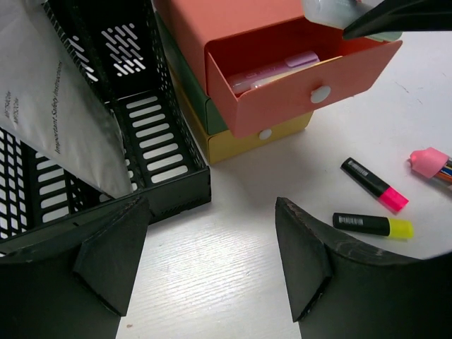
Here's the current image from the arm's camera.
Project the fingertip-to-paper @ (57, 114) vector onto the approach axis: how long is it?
Approx. 0.146 m.
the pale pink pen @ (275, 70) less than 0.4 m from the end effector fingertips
Yes
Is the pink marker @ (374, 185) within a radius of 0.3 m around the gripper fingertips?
No
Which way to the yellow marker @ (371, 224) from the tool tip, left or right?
Right, I think.
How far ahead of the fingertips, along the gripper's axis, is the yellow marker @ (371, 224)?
0.105 m along the approach axis.
